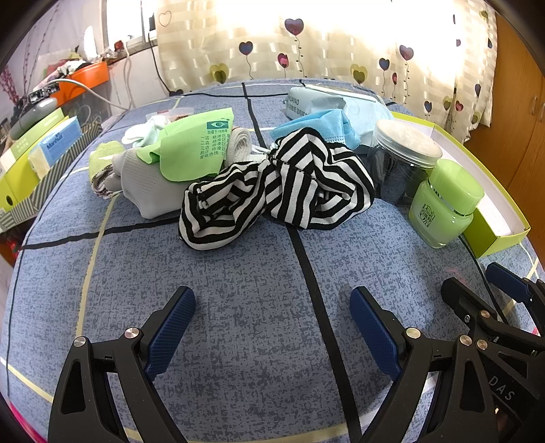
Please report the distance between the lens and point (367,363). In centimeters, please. It's about 8.8 cm away.
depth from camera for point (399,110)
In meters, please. Estimated at 0.375 m.
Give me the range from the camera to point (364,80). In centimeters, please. About 52.8 cm.
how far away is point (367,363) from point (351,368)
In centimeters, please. Somewhere around 1.0 cm.
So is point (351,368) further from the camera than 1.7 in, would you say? Yes
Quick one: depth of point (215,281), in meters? Looks like 0.121 m.
